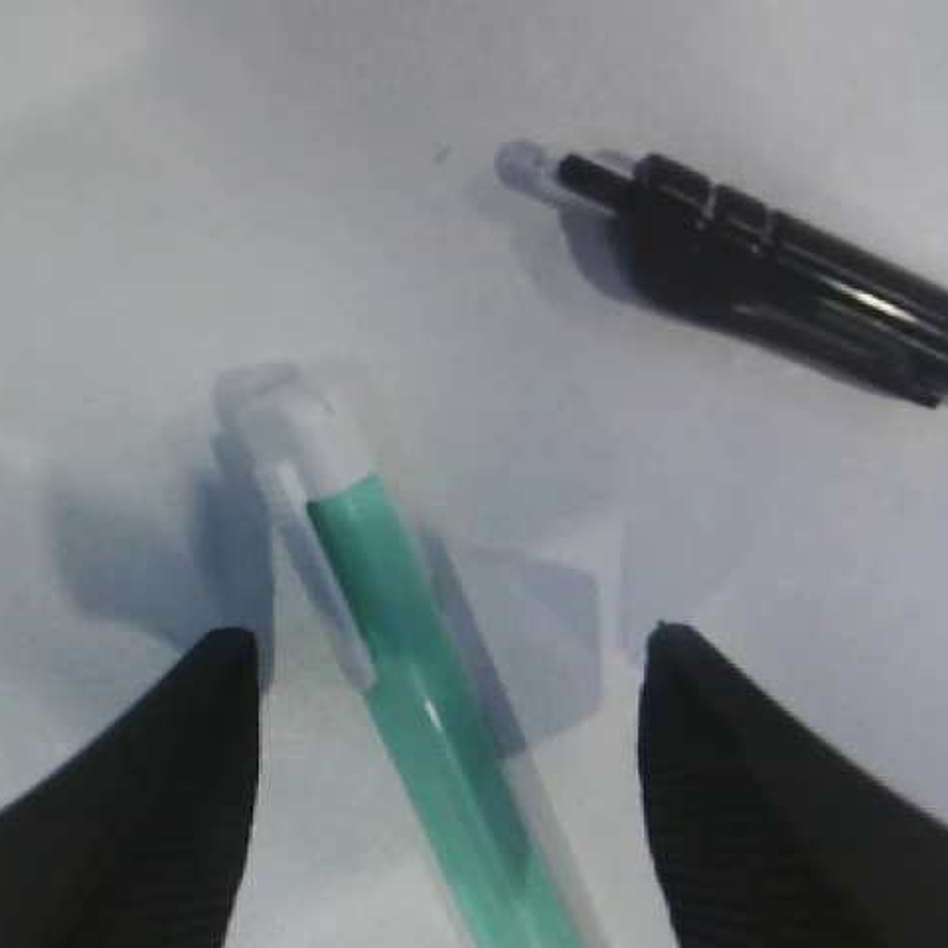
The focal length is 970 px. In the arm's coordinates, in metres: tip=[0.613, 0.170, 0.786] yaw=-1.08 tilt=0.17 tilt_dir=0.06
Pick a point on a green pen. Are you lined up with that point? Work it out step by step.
Green pen: at (322, 484)
Going straight down, the gripper lands at: (450, 697)
Gap right in the picture ~ -0.015 m
Gap up in the picture ~ 0.027 m
Picture right, in the arm's axes = (cos(yaw), sin(yaw)) = (cos(-1.08), sin(-1.08)) = (0.471, -0.882)
Picture up, in the arm's axes = (-sin(yaw), cos(yaw)) = (0.882, 0.471)
Move = gap right * picture right + gap up * picture up = -0.015 * (0.471, -0.882) + 0.027 * (0.882, 0.471) = (0.017, 0.026) m
Goal = tip + move = (0.613, 0.170) + (0.017, 0.026) = (0.630, 0.196) m
Length of the move = sqrt(0.017**2 + 0.026**2) = 0.031 m
Lined up (within 0.02 m)? 0.031 >= 0.02, so no
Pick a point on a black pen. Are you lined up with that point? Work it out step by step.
Black pen: at (727, 261)
Going straight down, the gripper lands at: (450, 697)
Gap right in the picture ~ 0.033 m
Gap up in the picture ~ 0.054 m
Picture right, in the arm's axes = (cos(yaw), sin(yaw)) = (cos(-1.08), sin(-1.08)) = (0.471, -0.882)
Picture up, in the arm's axes = (-sin(yaw), cos(yaw)) = (0.882, 0.471)
Move = gap right * picture right + gap up * picture up = 0.033 * (0.471, -0.882) + 0.054 * (0.882, 0.471) = (0.063, -0.004) m
Goal = tip + move = (0.613, 0.170) + (0.063, -0.004) = (0.676, 0.166) m
Length of the move = sqrt(0.063**2 + (-0.004)**2) = 0.063 m
Lined up (within 0.02 m)? 0.063 >= 0.02, so no
